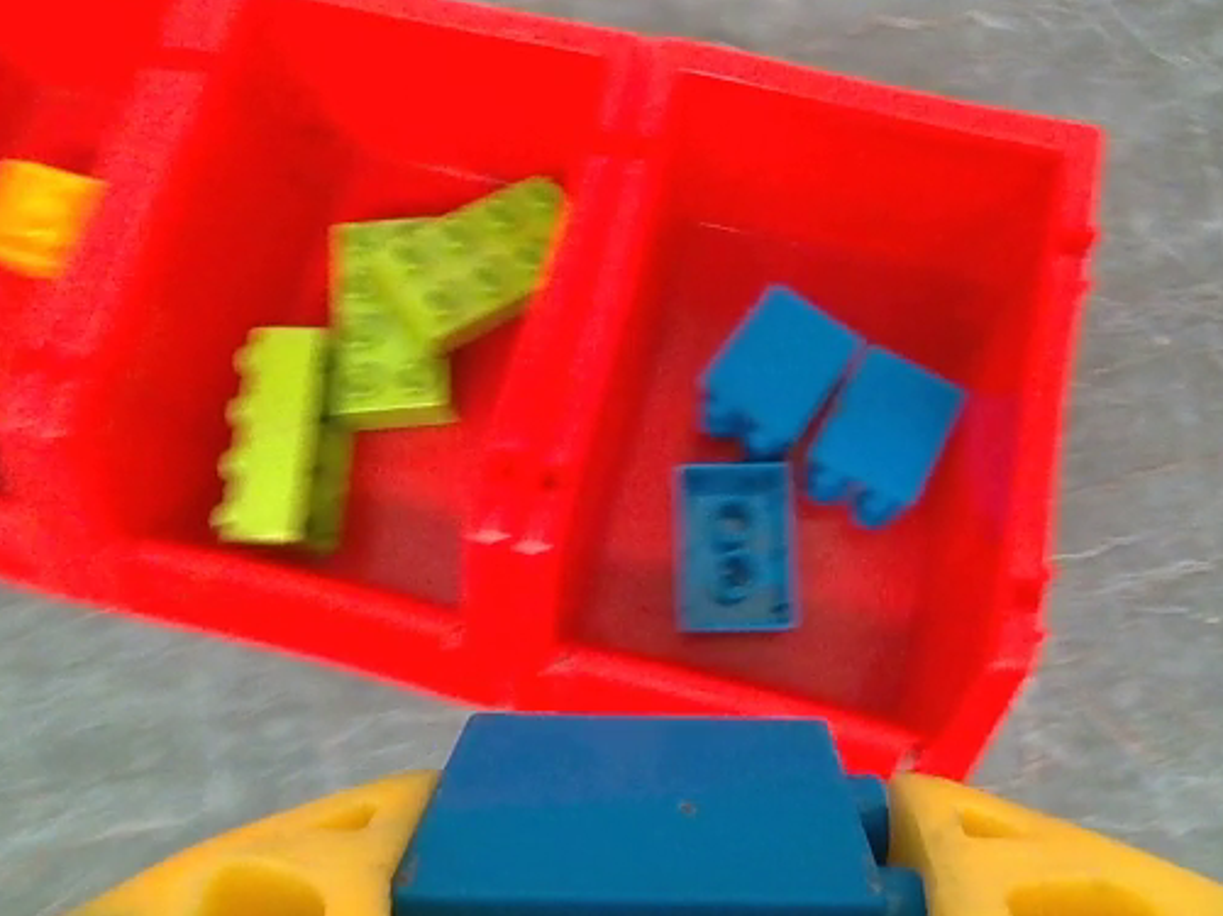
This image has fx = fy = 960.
Prompt: If the blue brick at <733, 506> were turned to face the lime-green studded brick at <277, 409>, would it be facing to the right or left in the photo?
Response: left

Prompt: Wiping the photo from its left edge toward its right edge, which gets reached sooner, the lime-green studded brick at <277, 409> or the blue brick at <733, 506>?
Response: the lime-green studded brick

